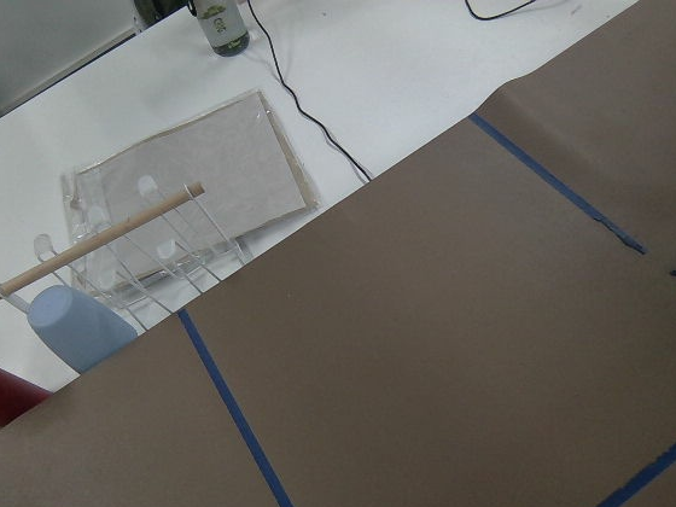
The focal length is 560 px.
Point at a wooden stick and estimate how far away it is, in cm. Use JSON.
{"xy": [114, 232], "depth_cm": 60.1}
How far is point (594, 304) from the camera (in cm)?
52.0
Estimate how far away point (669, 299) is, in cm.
50.7
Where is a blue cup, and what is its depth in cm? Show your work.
Pixel: (76, 326)
Opposite edges: (40, 293), (109, 354)
Size in pixels = √((109 - 40)² + (354 - 293)²) = 92 px
Actual size ≈ 9.2 cm
Distance = focal length · actual size / size in pixels = 560 · 9.2 / 92 = 56.0 cm
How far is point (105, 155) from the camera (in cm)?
91.3
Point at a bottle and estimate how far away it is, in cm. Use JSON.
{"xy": [223, 33], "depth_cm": 94.7}
